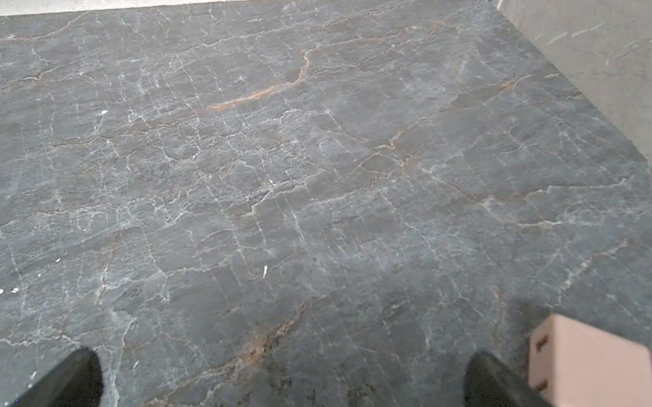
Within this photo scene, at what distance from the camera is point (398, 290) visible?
20.1cm

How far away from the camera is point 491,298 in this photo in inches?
7.99

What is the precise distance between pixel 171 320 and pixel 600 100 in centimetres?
39.2

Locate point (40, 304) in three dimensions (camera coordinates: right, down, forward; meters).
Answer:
(-0.144, 0.047, 0.178)

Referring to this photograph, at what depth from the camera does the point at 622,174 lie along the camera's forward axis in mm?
259

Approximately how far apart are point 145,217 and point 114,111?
101mm

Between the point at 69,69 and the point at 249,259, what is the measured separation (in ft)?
0.771

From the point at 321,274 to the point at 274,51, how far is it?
7.97 inches

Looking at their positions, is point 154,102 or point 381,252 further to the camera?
point 154,102

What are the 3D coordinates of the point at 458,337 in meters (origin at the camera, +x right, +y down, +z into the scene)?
(0.060, 0.057, 0.190)

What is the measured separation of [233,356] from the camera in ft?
0.574

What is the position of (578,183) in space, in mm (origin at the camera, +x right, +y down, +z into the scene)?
(155, -14, 251)

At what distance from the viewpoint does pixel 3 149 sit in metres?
0.230

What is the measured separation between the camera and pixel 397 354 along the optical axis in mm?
183

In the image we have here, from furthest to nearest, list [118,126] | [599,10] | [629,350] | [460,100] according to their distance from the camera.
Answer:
[599,10] > [460,100] > [118,126] > [629,350]

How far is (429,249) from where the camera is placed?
0.707 feet

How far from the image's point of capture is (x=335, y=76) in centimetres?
30.0

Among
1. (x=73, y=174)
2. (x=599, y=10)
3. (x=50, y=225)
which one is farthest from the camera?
(x=599, y=10)

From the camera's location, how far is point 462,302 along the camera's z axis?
200 mm

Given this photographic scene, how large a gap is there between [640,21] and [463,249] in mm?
259

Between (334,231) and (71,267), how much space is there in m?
0.144

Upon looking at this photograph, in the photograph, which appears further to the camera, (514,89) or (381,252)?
(514,89)

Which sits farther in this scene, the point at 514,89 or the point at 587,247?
the point at 514,89
